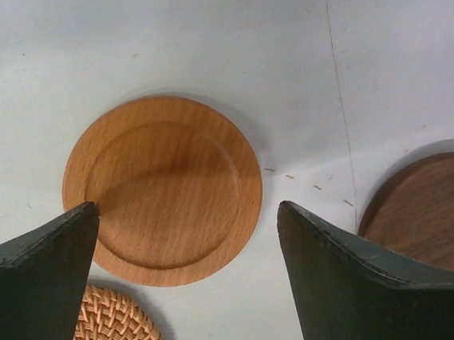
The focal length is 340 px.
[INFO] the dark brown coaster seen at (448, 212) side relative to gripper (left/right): Right.
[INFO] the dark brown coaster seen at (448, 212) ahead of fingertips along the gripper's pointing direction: 1.1 centimetres.
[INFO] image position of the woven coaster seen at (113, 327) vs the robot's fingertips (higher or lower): Lower.
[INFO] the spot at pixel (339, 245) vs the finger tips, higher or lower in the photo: Lower.
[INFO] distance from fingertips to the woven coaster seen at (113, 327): 7.5 centimetres.
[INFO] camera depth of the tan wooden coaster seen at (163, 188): 15.4 centimetres.
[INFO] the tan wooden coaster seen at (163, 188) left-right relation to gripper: Left.
